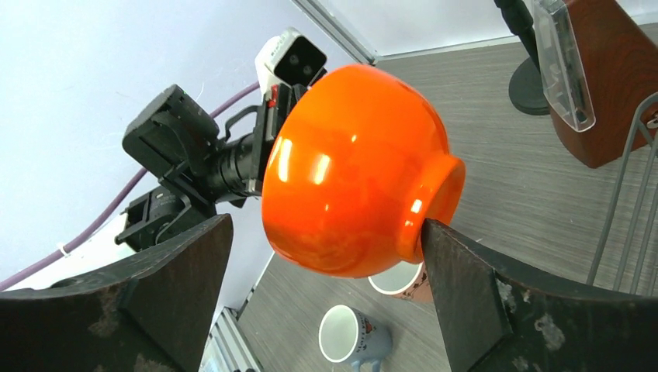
1. How far into the scene is the brown metronome, counting from the camera, in cm? Leave out the unit.
28.4
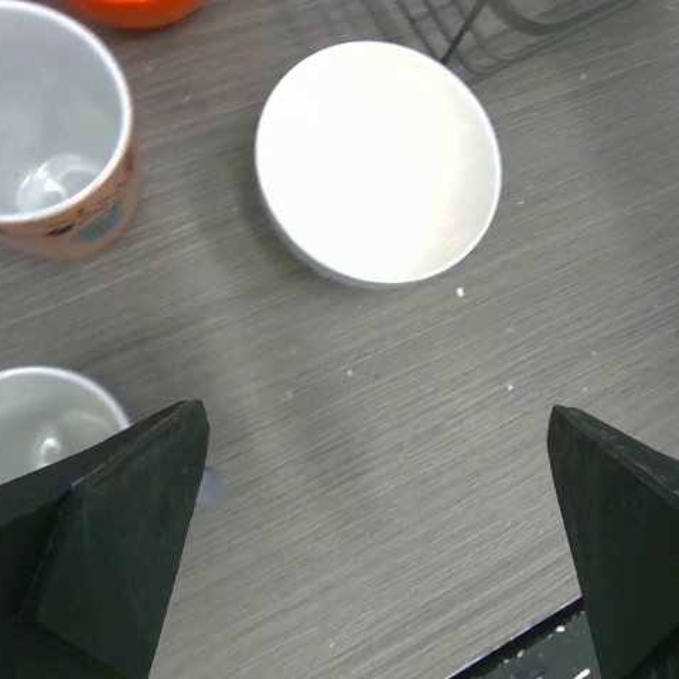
2. How far into the scene is the white bowl at (x=379, y=169), counting from the camera, in cm? Leave out the unit.
29.1
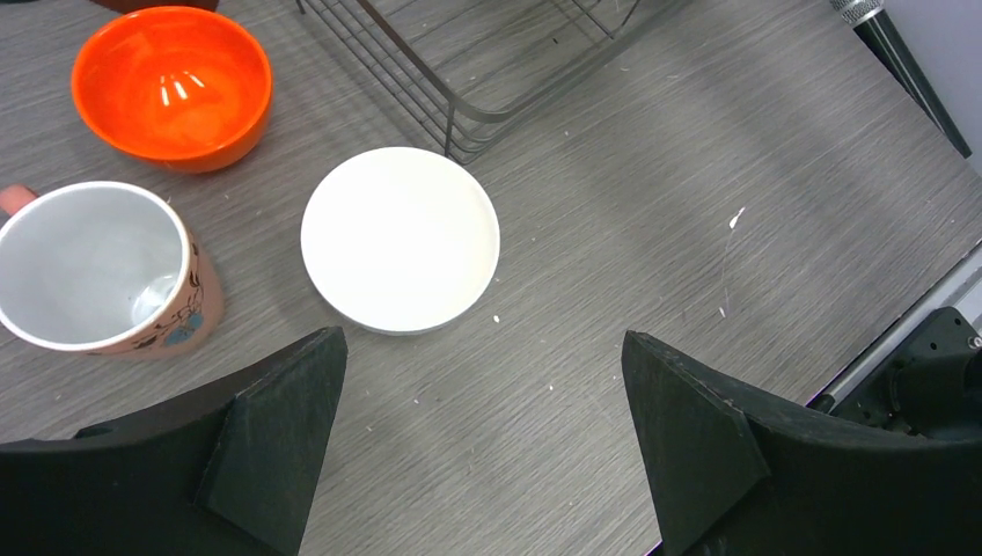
3. How far into the scene is the white bowl at (x=400, y=234), counting from the camera, in cm? Leave out the unit.
30.6
